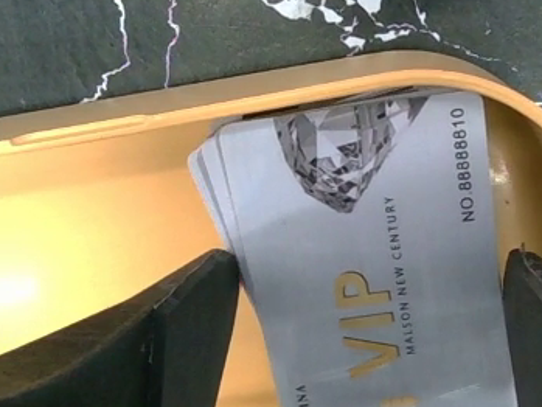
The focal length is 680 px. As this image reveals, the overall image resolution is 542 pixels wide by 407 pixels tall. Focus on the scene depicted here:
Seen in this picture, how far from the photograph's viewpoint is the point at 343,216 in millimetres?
140

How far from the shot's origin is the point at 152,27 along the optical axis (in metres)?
0.166

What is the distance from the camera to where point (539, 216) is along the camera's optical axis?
15.4 centimetres

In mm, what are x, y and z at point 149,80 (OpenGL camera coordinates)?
(-28, 30, -170)

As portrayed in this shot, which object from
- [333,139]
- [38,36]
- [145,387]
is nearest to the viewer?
[145,387]

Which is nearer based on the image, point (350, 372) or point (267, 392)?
point (350, 372)

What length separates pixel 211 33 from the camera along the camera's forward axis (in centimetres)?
16.4

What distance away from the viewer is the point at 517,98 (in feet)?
0.382

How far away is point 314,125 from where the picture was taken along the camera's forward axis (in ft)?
0.440

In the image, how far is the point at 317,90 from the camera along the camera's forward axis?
0.399 ft

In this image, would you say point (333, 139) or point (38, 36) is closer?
point (333, 139)

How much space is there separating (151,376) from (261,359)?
0.086 meters

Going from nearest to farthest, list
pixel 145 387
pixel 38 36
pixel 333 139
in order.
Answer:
pixel 145 387 < pixel 333 139 < pixel 38 36

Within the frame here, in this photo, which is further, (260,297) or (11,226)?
(11,226)

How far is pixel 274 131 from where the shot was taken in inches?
5.36

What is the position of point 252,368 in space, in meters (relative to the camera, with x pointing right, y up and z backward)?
(-0.004, -0.045, -0.188)

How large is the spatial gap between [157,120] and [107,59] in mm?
50

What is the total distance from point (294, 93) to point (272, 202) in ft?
0.091

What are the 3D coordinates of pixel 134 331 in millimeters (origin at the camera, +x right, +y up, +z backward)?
(-19, -18, -101)

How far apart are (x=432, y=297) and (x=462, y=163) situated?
0.101ft

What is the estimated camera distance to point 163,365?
0.107 m

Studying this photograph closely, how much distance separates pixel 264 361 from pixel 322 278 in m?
0.050

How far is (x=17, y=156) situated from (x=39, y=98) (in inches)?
0.58
